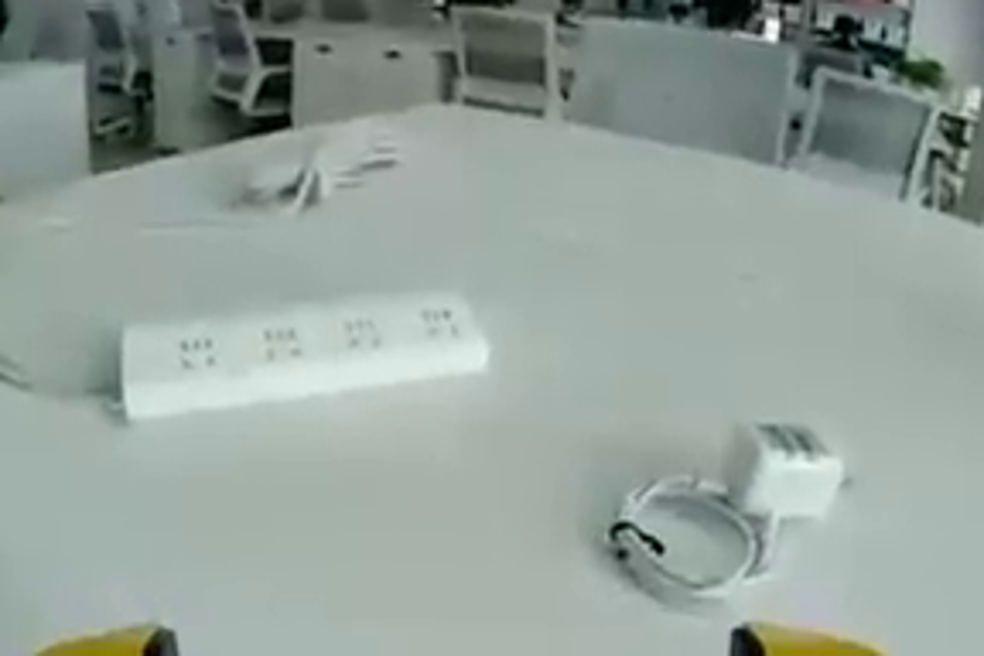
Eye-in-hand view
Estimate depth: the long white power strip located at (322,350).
378 mm
